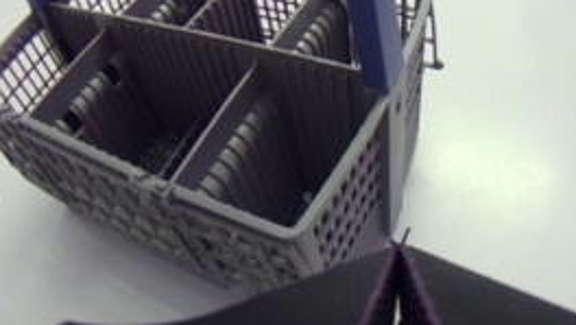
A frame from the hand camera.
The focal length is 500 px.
- Do you think pixel (524, 127) or pixel (513, 262) is closer to the camera?
- Pixel (513, 262)
- the depth at pixel (509, 203) in centimetres?
- Roughly 27.0 cm
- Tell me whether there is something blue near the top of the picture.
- Yes, there is a blue upright piece near the top.
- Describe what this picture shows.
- A grey plastic basket with several compartments and blue upright parts sits on a white surface, with dark gripper fingers at the bottom edge.
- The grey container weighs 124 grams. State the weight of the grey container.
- The grey container weighs 124 grams.
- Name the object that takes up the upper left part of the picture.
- A grey plastic divided basket
- Please identify which of pixel (570, 53) and the basket @ (201, 99) is nearest the camera.
- The basket @ (201, 99)
- Tell which is farther away: pixel (221, 114) or pixel (450, 182).
- Pixel (450, 182)
